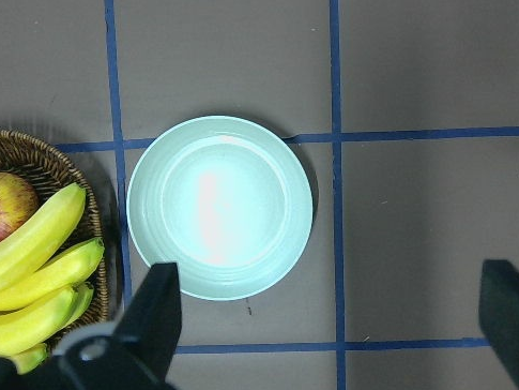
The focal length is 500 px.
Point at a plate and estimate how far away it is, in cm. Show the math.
Pixel: (222, 200)
Edge pixels: (146, 150), (295, 263)
Size in pixels = √((295 − 146)² + (263 − 150)²) = 187 px
Actual size ≈ 19.8 cm
Depth = focal length × actual size ÷ size in pixels = 500 × 19.8 ÷ 187 = 52.9 cm
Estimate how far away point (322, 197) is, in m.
0.549
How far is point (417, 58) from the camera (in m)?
0.533
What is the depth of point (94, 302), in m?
0.530
